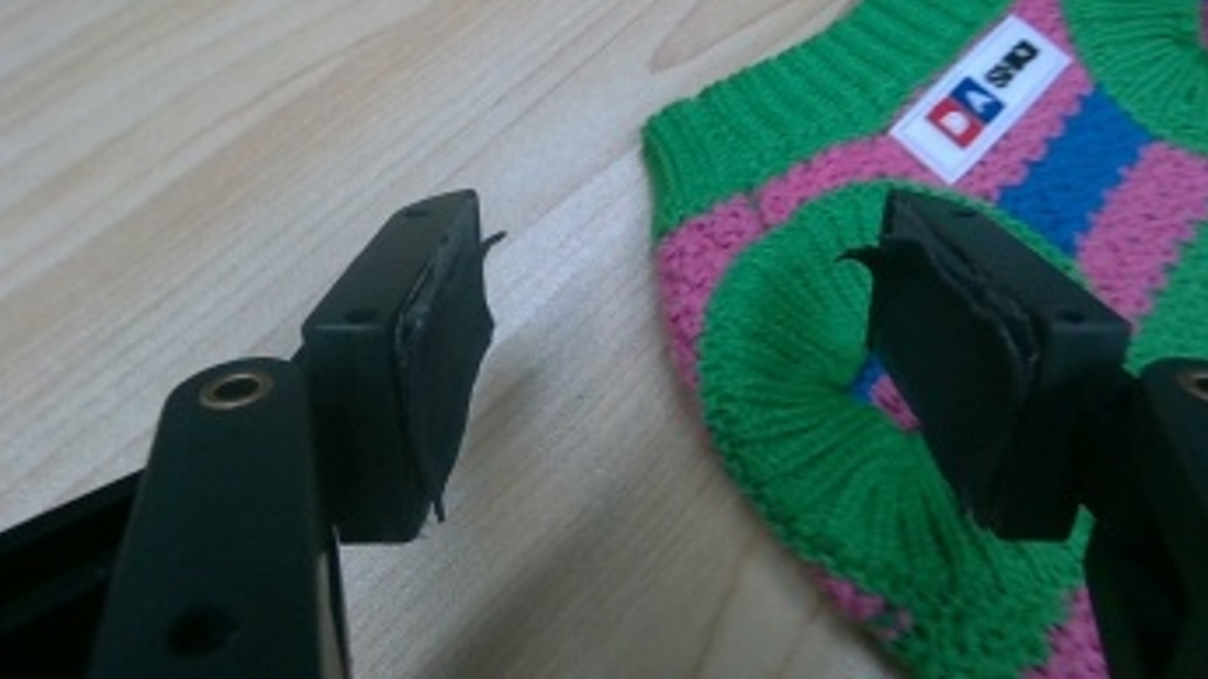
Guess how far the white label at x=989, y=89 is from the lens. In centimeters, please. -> roughly 13.8 cm
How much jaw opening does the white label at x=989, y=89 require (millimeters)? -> roughly 15 mm
